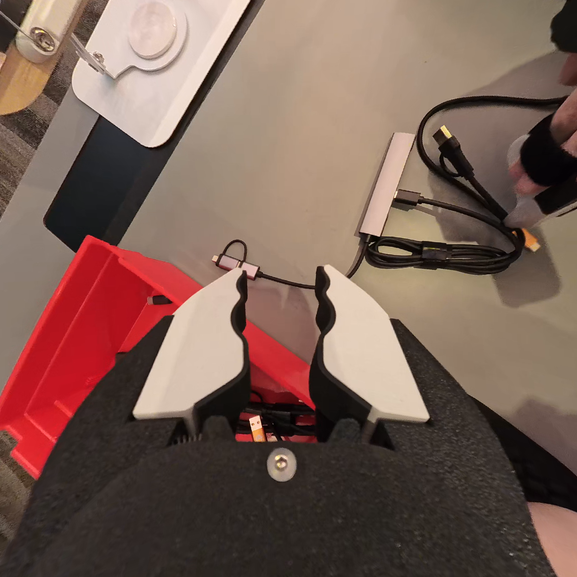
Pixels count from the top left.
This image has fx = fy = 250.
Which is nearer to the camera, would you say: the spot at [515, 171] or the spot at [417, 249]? The spot at [515, 171], I think.
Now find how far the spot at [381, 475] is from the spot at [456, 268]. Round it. roughly 0.25 m
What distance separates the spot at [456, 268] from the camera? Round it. It's about 0.25 m away.
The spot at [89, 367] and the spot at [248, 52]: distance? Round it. About 0.40 m.
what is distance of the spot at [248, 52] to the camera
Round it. Around 0.28 m.
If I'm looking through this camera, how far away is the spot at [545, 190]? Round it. About 0.17 m.
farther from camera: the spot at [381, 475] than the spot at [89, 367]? no
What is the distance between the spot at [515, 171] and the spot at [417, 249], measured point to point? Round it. About 0.09 m.
